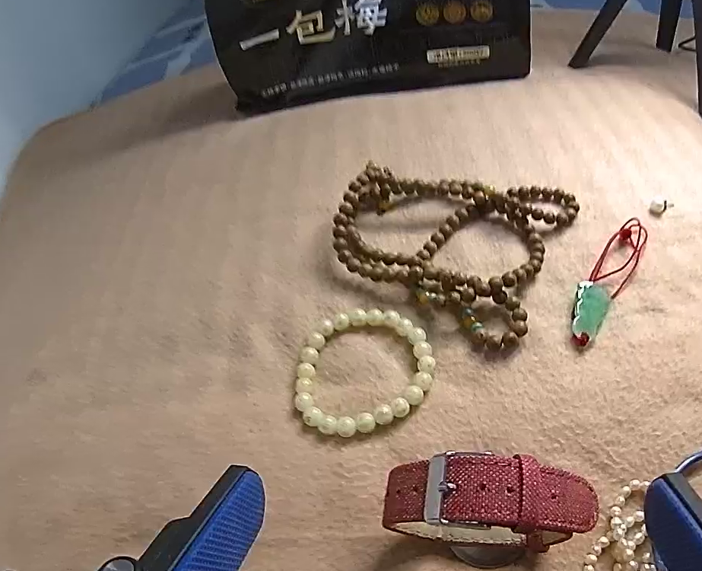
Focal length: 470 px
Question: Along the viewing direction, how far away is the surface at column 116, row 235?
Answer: The depth is 30.0 centimetres.

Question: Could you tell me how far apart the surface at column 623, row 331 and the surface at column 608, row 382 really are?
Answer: I'd say 2.8 centimetres.

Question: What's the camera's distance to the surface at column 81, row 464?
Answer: It's 19.7 centimetres away.

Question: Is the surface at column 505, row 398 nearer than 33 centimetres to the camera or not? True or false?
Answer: true

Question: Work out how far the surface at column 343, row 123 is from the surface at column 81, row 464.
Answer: About 26.8 centimetres, straight-line.

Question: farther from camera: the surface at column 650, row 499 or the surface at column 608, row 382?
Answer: The surface at column 608, row 382 is further.

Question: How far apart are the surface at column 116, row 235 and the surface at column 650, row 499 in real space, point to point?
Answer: 33.0 centimetres or so.

